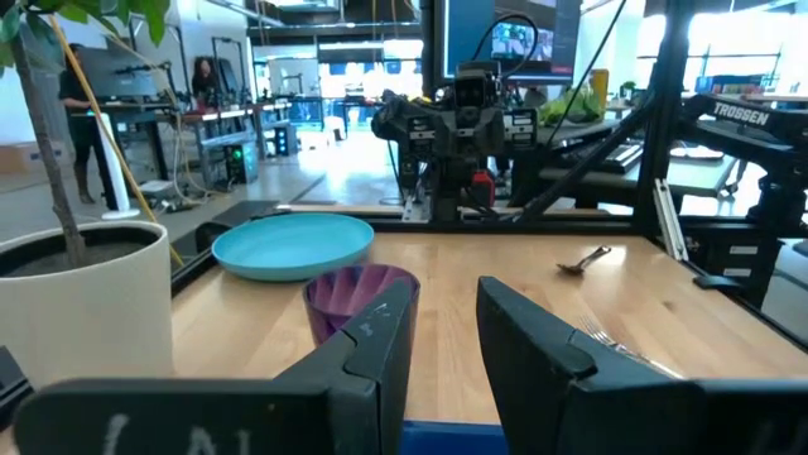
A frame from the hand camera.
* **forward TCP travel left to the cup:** 18.7cm
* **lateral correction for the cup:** left
